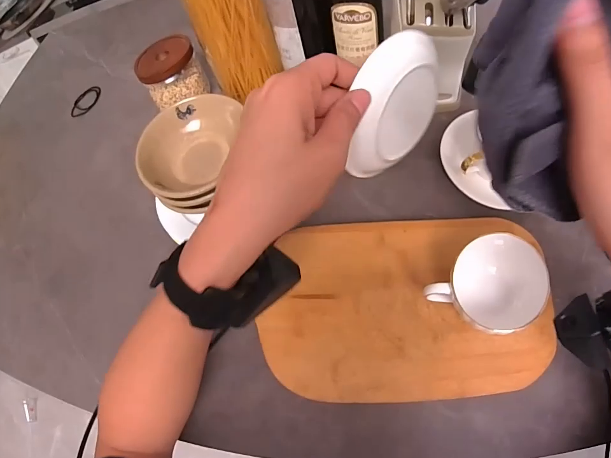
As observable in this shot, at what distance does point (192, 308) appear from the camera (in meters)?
0.246

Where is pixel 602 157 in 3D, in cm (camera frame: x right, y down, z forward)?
(11.6, -2.7, 12.0)

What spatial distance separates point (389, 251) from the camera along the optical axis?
39.0cm

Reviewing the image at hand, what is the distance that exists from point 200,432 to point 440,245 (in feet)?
1.046

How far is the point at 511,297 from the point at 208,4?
435 mm

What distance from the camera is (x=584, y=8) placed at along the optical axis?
9.9cm

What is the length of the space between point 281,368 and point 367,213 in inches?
7.60

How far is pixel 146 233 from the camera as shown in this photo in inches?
18.89

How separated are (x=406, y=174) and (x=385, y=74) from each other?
0.183 m

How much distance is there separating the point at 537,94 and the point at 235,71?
41.8 centimetres

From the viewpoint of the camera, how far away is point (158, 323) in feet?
0.823

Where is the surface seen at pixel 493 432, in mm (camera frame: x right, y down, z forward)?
(170, 197, 304)

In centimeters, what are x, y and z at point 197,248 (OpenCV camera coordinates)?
(-6.6, 1.2, 23.2)

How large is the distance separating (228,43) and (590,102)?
0.423 metres

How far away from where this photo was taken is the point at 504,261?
1.001 ft

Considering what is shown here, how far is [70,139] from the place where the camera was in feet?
1.979

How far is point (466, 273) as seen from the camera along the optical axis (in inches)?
12.30

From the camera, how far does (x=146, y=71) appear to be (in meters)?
0.477
